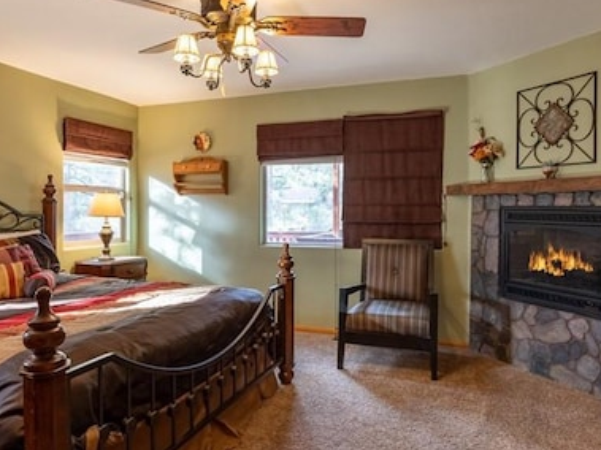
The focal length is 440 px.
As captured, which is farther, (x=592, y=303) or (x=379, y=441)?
(x=592, y=303)

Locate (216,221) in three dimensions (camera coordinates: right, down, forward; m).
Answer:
(-0.90, -0.05, 4.83)

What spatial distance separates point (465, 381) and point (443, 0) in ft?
8.39

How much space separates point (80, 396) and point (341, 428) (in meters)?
1.49

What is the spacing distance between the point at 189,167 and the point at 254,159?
2.39 feet

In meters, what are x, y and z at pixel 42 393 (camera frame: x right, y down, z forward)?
(-0.77, 0.50, 1.36)

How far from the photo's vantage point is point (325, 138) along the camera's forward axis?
4.35 m

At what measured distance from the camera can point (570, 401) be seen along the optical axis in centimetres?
285

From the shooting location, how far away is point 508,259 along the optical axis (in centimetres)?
357

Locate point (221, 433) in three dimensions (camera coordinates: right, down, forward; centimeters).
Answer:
(-41, 109, 236)

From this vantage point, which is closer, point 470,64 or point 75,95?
point 470,64

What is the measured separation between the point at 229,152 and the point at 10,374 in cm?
349

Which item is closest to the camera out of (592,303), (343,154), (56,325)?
(56,325)

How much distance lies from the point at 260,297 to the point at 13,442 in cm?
171

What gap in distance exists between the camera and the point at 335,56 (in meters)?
3.48

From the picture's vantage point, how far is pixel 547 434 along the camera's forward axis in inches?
96.0

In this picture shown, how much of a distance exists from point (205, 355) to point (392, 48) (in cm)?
253

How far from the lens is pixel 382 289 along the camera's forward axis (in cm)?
387

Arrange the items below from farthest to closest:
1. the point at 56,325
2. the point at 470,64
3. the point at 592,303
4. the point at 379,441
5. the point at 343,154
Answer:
the point at 343,154 > the point at 470,64 > the point at 592,303 > the point at 379,441 > the point at 56,325

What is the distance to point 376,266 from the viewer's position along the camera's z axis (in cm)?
393

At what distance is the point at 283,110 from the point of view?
454cm

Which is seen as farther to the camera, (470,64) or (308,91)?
(308,91)

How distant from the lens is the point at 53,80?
13.5 feet
